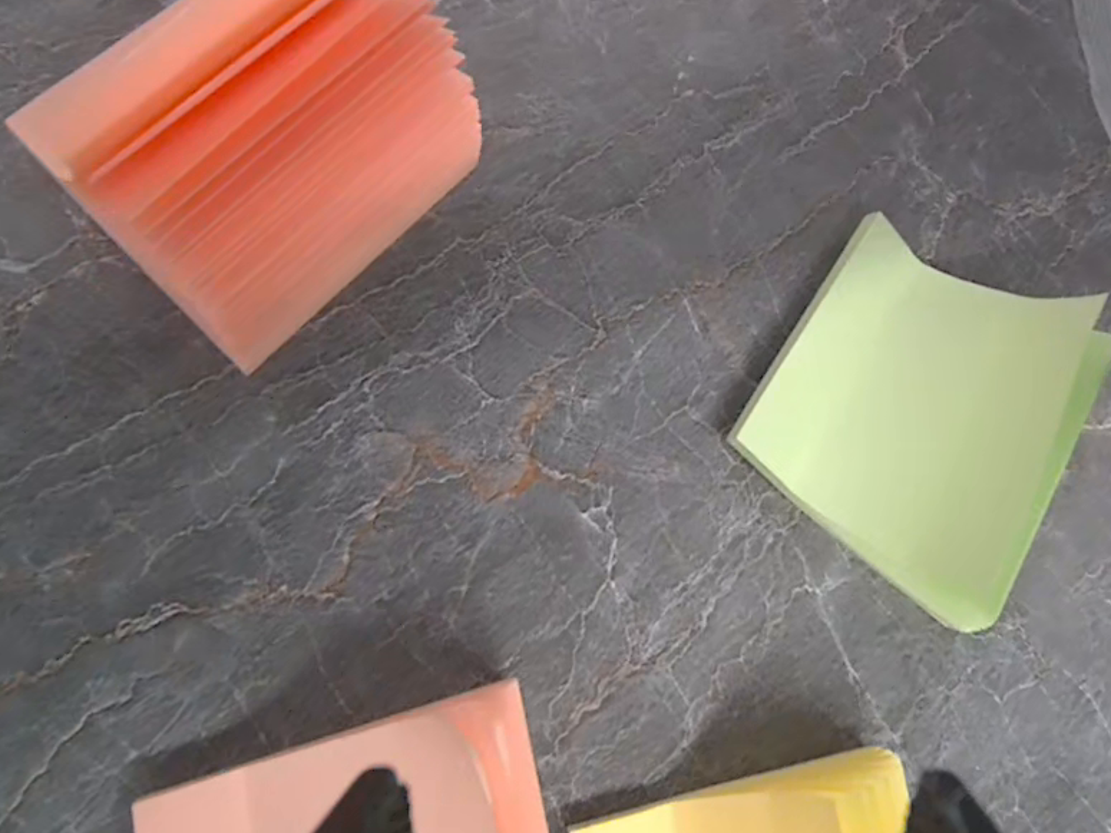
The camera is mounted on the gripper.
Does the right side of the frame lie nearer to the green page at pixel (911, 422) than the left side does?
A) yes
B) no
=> A
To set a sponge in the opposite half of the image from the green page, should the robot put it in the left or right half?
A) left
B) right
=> A
